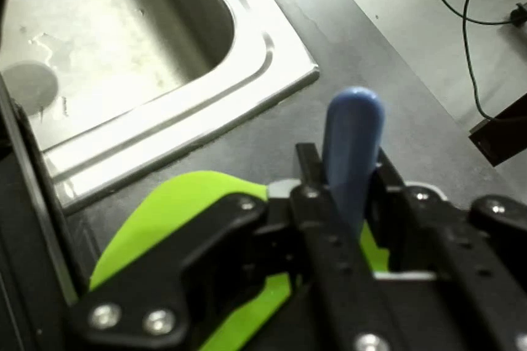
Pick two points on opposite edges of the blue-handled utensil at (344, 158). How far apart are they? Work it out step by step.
True size ≈ 1.8 cm
Endpoints: (322, 156), (377, 163)
Apparent size = √((377 - 322)² + (163 - 156)²) = 55 px
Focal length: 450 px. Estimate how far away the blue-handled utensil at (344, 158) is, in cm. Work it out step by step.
Distance = focal length · true size / apparent size = 450 · 1.8 / 55 = 14.7 cm
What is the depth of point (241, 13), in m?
0.347
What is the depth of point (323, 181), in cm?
14.1
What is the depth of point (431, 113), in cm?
32.8
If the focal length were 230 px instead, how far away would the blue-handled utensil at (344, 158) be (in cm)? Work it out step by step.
Distance = focal length · true size / apparent size = 230 · 1.8 / 55 = 7.5 cm
